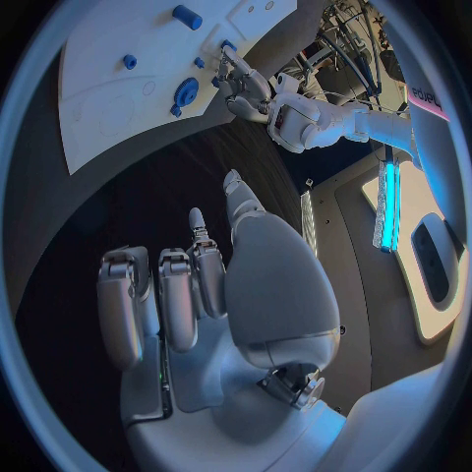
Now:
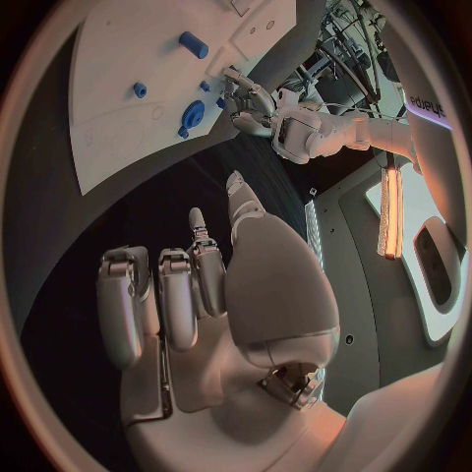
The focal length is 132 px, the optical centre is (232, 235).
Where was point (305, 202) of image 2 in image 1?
[301, 192]
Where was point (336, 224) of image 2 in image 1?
[332, 216]
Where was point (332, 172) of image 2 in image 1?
[329, 164]
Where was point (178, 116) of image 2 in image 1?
[170, 93]
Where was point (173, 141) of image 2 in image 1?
[165, 119]
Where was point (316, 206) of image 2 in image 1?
[312, 198]
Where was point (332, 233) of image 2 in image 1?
[327, 224]
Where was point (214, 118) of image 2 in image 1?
[209, 98]
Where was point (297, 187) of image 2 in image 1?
[293, 176]
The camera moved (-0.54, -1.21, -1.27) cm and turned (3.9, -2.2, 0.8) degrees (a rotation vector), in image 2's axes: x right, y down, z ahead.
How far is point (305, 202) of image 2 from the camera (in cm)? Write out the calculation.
In image 1: (301, 192)
Lens distortion: too large to triangulate
Depth ≈ 253.3 cm
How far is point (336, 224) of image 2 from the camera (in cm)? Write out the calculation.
In image 1: (332, 216)
Lens distortion: too large to triangulate
Depth ≈ 157.0 cm
